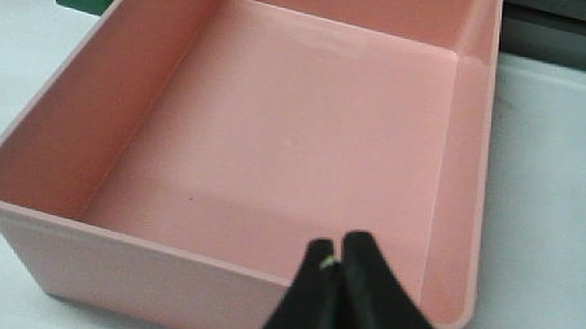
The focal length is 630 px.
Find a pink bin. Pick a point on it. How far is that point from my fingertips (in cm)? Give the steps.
Where the fingertips would meet: pixel (349, 284), depth ≈ 11.7 cm
Pink bin: pixel (281, 90), depth ≈ 48.8 cm
Ahead = object depth − fingertip depth = 48.8 − 11.7 = 37.1 cm
Right of the fingertips ≈ -5.0 cm
Down from the fingertips ≈ -4.9 cm
Distance = √(ahead² + right² + down²) = √(37.1² + (-5.0)² + (-4.9)²) = 37.8 cm
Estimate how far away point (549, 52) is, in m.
0.548
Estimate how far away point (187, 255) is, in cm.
27.9
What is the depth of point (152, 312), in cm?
33.8
